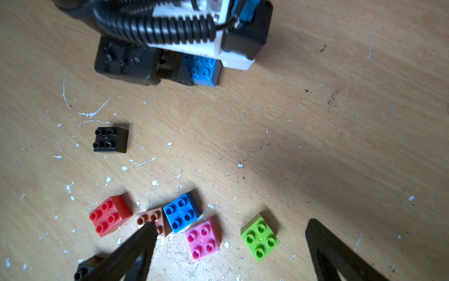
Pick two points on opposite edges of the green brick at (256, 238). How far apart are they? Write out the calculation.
True size ≈ 3.0 cm
Edges: (247, 245), (270, 229)
Apparent size = √((270 - 247)² + (245 - 229)²) = 28 px
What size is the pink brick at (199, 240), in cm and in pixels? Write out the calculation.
True size ≈ 3.4 cm
Edges: (188, 245), (217, 233)
Apparent size = √((217 - 188)² + (245 - 233)²) = 31 px
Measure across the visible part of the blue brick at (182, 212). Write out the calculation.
True size ≈ 3.1 cm
Edges: (176, 199), (188, 225)
Apparent size = √((188 - 176)² + (225 - 199)²) = 29 px
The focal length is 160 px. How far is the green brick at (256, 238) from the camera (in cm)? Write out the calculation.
Depth = focal length · true size / apparent size = 160 · 3.0 / 28 = 17.1 cm
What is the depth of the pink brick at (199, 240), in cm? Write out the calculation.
Depth = focal length · true size / apparent size = 160 · 3.4 / 31 = 17.5 cm
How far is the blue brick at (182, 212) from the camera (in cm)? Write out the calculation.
Depth = focal length · true size / apparent size = 160 · 3.1 / 29 = 17.1 cm
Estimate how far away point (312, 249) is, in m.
0.093
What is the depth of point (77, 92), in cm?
25.0
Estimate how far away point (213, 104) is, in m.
0.229
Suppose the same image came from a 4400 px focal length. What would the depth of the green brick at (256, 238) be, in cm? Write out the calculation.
Depth = focal length · true size / apparent size = 4400 · 3.0 / 28 = 471.4 cm
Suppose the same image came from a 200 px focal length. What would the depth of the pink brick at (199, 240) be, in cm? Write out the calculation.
Depth = focal length · true size / apparent size = 200 · 3.4 / 31 = 21.9 cm
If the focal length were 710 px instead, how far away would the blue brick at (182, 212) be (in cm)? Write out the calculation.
Depth = focal length · true size / apparent size = 710 · 3.1 / 29 = 75.9 cm
